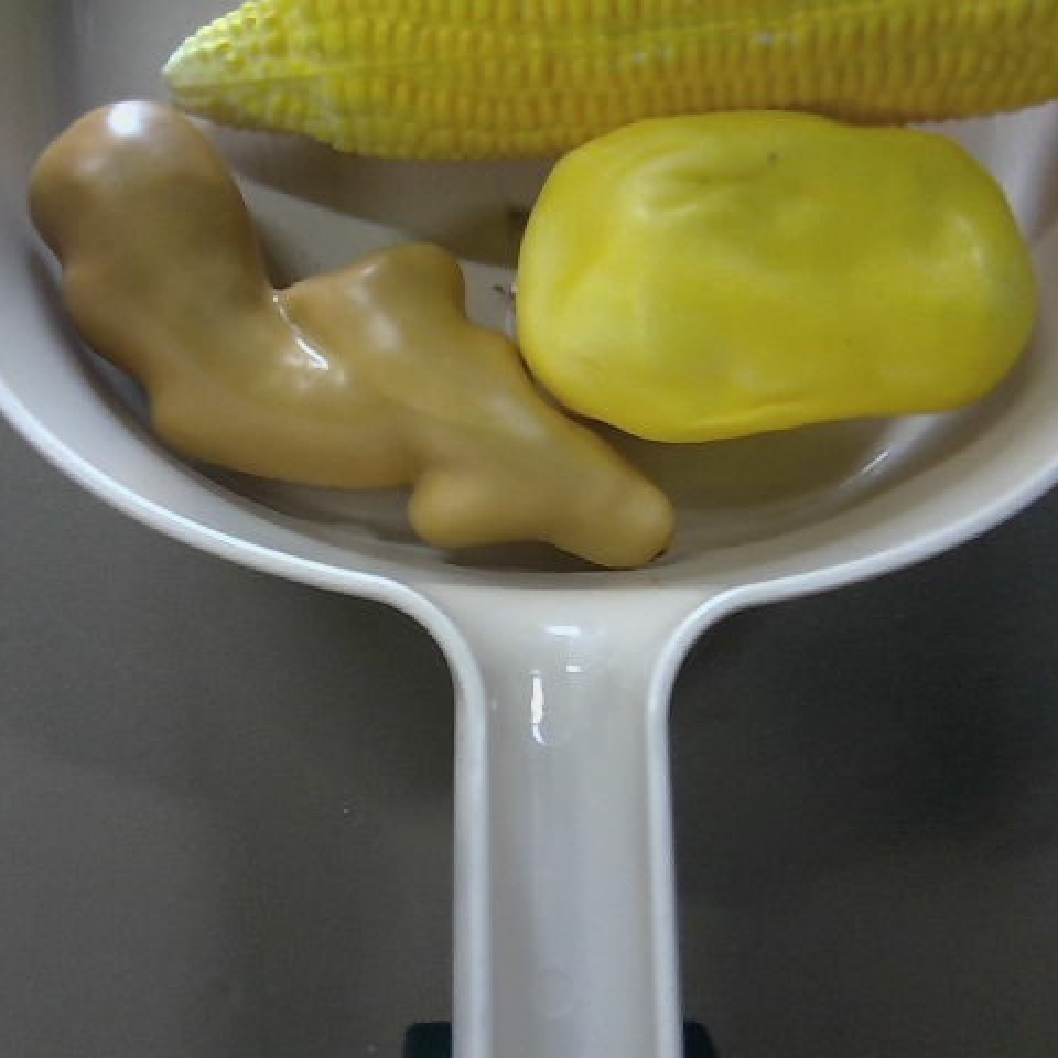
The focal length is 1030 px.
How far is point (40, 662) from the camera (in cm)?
22.5
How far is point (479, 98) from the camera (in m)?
0.185
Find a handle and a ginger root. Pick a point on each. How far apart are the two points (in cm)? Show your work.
Handle: pixel (565, 880), depth ≈ 13.1 cm
Ginger root: pixel (344, 380), depth ≈ 18.2 cm
Gap in the image plane ≈ 8.0 cm
Depth gap = 18.2 - 13.1 = 5.1 cm
Total distance = √(gap in the image plane² + depth gap²) = √(8.0² + 5.1²) = 9.5 cm
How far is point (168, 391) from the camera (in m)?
0.184
